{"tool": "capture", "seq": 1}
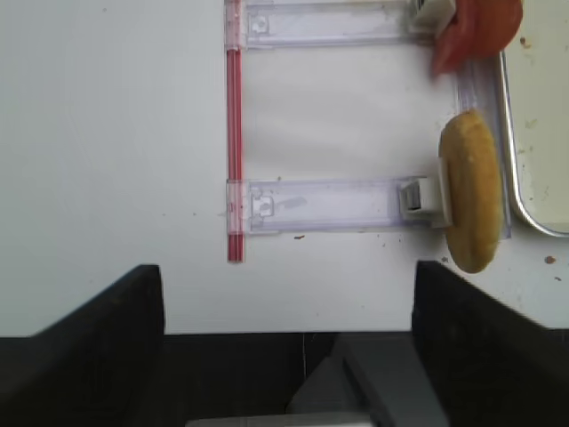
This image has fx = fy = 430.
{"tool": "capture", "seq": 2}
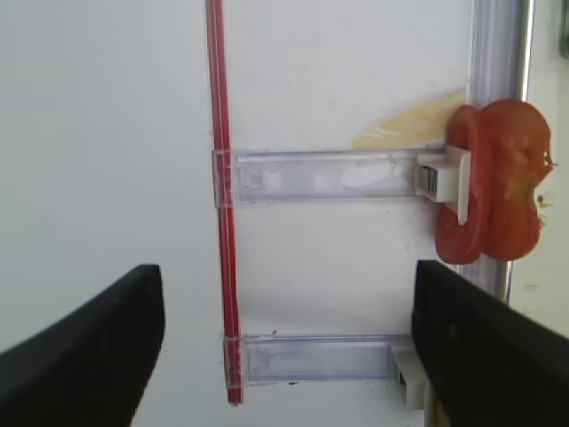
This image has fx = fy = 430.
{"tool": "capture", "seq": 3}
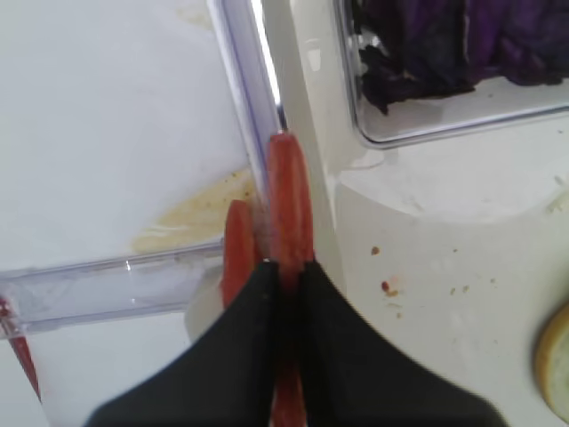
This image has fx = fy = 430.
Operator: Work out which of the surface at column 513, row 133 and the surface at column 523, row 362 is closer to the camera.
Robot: surface at column 513, row 133
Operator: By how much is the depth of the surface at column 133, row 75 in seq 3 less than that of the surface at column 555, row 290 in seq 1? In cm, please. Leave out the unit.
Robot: 10.4
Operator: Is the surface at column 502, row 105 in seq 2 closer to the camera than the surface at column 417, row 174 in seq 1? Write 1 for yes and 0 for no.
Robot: 1
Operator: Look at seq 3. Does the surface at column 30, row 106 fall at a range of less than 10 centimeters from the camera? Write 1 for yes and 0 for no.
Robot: 0
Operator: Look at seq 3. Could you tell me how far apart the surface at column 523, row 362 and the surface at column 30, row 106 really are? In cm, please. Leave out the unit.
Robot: 26.8
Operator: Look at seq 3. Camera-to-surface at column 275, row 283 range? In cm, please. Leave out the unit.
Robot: 10.3
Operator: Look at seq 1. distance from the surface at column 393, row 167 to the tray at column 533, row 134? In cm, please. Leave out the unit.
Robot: 10.1
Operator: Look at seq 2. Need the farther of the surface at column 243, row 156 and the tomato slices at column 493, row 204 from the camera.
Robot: surface at column 243, row 156
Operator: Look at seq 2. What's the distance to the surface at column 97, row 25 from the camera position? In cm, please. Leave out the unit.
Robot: 27.7
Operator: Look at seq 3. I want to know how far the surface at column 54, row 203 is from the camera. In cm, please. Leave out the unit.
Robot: 22.0
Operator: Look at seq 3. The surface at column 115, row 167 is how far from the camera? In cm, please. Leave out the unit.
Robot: 20.9
